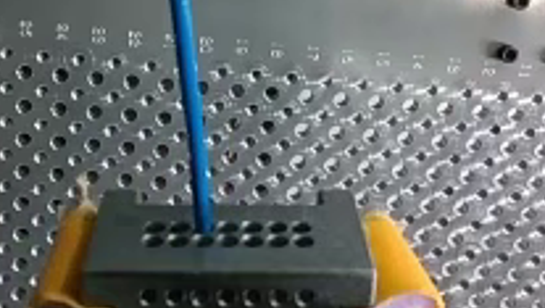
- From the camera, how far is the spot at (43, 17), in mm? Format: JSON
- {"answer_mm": 425}
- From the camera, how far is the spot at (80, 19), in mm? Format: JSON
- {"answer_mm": 427}
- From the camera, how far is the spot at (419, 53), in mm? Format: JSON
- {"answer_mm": 448}
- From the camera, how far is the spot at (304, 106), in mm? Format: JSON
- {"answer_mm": 453}
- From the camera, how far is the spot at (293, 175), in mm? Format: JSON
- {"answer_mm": 467}
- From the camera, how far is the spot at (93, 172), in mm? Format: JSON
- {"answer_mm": 459}
